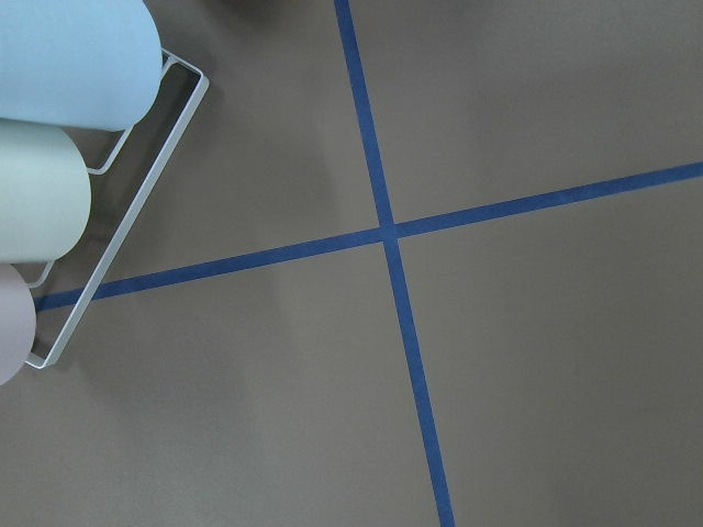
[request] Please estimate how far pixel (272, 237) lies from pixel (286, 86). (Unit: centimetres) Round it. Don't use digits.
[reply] ten centimetres
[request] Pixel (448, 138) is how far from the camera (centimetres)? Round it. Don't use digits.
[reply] thirty-five centimetres
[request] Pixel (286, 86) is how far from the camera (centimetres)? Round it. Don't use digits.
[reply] thirty-five centimetres
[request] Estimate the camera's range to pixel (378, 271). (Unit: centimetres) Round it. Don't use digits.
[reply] thirty-five centimetres
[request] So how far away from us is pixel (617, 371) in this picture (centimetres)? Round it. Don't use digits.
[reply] thirty-five centimetres
